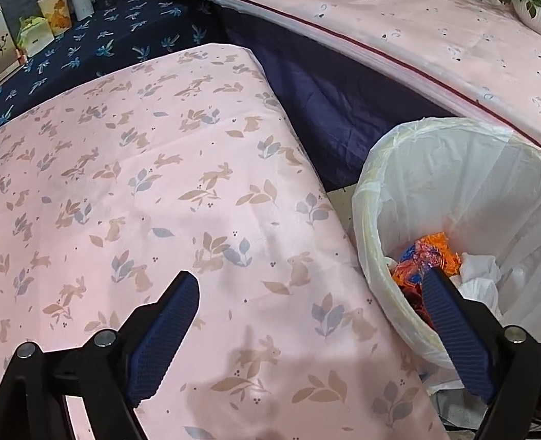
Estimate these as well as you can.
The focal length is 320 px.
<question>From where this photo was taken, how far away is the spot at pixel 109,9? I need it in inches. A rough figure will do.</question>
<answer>Roughly 27 inches.</answer>
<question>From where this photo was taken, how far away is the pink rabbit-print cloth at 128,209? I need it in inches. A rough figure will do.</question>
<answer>Roughly 11 inches.</answer>
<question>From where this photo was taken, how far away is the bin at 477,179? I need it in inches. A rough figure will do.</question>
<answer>Roughly 12 inches.</answer>
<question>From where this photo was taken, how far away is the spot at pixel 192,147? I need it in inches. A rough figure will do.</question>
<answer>Roughly 12 inches.</answer>
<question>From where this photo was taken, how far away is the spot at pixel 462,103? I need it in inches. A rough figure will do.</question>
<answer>Roughly 11 inches.</answer>
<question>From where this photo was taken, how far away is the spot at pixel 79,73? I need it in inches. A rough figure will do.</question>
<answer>Roughly 21 inches.</answer>
